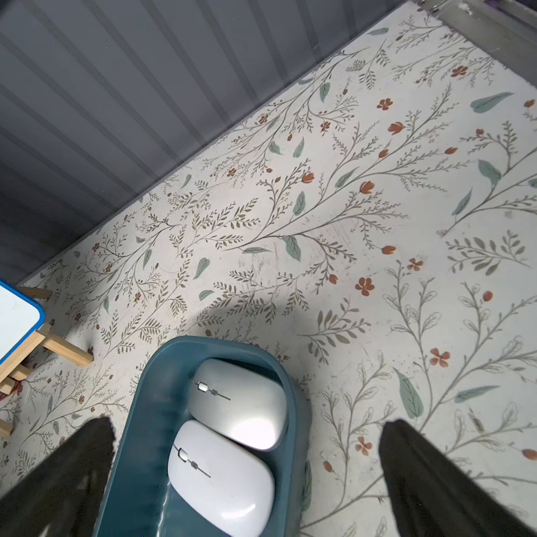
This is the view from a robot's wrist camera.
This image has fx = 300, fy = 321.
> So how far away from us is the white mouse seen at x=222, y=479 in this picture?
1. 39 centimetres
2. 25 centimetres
2.
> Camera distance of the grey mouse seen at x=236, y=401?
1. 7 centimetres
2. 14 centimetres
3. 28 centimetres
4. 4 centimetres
3.
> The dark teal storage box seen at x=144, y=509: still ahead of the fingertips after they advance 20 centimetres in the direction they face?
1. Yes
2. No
2.
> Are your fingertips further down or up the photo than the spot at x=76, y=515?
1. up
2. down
1.
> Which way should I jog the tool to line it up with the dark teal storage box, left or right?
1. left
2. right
1.
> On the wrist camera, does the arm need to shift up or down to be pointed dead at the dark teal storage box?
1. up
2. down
2.
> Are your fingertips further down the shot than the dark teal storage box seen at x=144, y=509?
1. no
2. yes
1.
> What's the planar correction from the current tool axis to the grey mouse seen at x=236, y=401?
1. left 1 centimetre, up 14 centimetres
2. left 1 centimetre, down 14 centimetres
2.
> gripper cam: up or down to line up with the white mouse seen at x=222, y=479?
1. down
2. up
1.
